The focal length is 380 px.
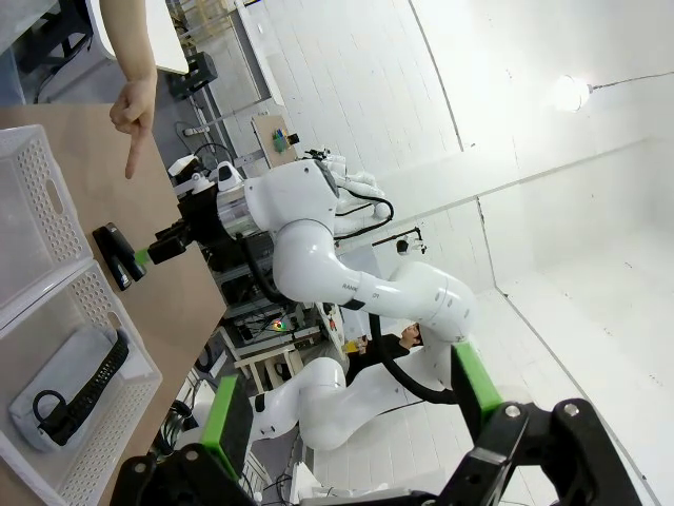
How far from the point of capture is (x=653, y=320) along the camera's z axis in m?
2.836

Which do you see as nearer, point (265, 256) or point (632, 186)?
point (265, 256)

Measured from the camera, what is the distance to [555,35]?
3379 millimetres

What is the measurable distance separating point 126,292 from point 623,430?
3190 mm

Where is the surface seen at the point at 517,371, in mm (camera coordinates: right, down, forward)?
(1700, 1074, 3269)

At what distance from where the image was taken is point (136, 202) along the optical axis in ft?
2.392

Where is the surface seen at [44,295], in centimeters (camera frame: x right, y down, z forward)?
(-34.5, 4.3, 35.3)

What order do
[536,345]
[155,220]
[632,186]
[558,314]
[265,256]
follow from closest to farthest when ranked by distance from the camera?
[155,220], [265,256], [536,345], [558,314], [632,186]

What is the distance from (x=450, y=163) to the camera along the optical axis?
13.515 feet

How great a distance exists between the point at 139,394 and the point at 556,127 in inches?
187.28

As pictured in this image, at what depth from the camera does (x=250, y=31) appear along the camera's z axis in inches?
111.90

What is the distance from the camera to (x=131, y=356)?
1.700 ft

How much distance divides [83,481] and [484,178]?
14.756 feet

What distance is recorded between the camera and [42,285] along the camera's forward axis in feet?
1.253

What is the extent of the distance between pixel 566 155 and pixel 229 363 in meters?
4.316

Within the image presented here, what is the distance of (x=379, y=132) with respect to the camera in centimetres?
400.4

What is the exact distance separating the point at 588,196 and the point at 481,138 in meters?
1.708

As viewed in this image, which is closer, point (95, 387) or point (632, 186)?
point (95, 387)

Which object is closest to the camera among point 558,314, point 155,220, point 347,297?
point 347,297

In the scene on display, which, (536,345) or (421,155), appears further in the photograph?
(421,155)

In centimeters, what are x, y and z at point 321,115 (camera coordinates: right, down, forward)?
(-18.5, -154.1, 393.1)

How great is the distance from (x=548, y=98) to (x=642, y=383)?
10.513 ft

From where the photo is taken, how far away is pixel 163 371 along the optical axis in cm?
65.1
